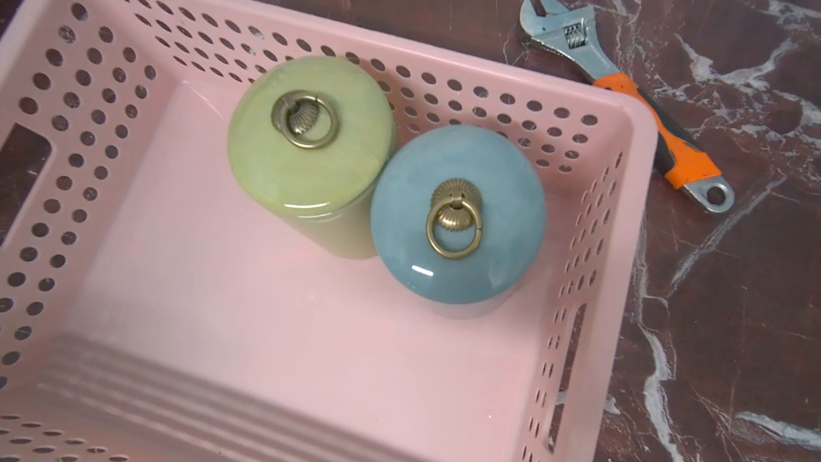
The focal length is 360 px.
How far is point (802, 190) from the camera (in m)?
0.251
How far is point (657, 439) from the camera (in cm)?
22.4
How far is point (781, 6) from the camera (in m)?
0.278
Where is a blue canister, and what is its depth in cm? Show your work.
Pixel: (457, 209)
Edge pixels: (397, 279), (520, 152)
Size in pixels = sqrt((520 - 397)^2 + (279 - 152)^2) = 177 px
Physical size ≈ 7.7 cm
Depth = focal length * physical size / size in pixels = 360 * 7.7 / 177 = 15.7 cm
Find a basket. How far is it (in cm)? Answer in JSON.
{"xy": [177, 353], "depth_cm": 23.9}
